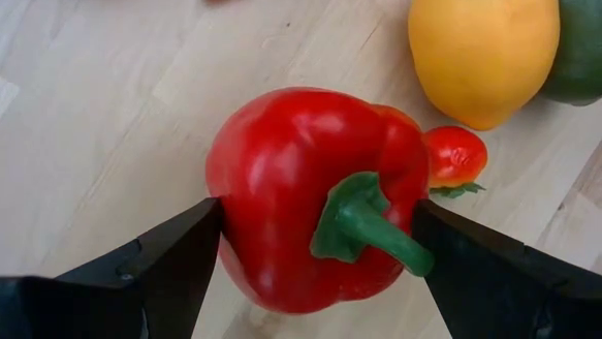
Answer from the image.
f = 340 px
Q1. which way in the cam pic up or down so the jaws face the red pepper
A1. Up

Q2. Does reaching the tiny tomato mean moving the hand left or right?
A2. Right

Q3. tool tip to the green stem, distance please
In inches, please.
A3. 0.9 in

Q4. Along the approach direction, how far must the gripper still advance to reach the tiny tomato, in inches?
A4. 2.0 in

